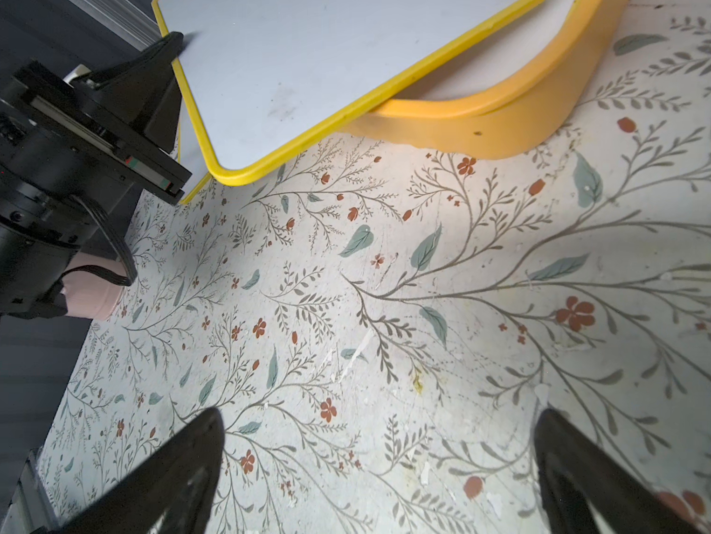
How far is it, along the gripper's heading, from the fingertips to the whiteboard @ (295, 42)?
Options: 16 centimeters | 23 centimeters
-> 16 centimeters
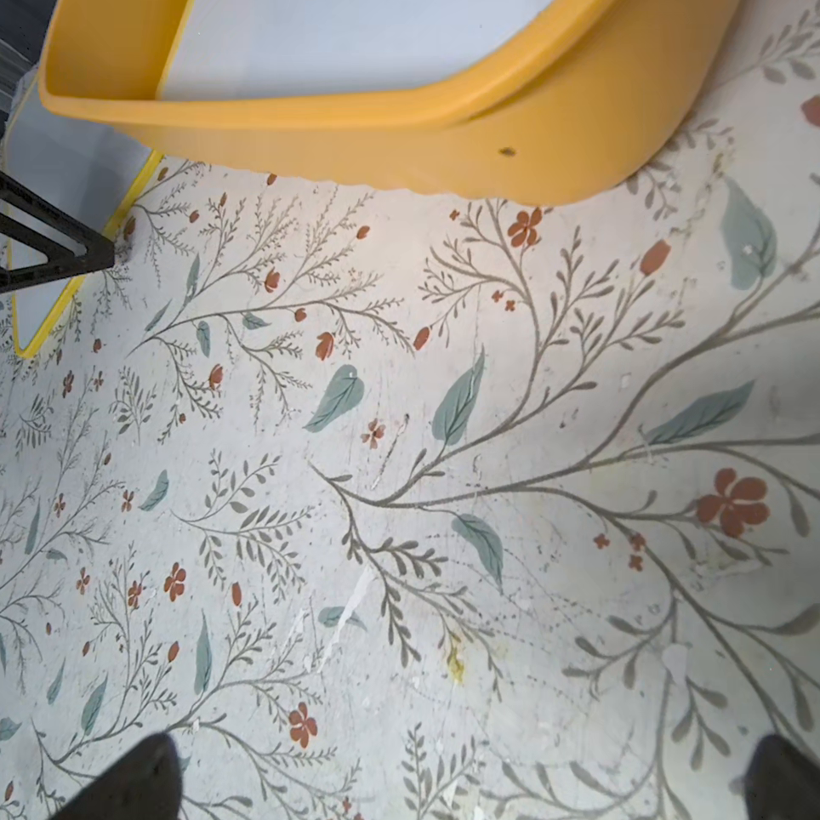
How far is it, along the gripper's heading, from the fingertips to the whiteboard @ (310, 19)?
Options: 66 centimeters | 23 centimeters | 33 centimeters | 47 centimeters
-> 23 centimeters
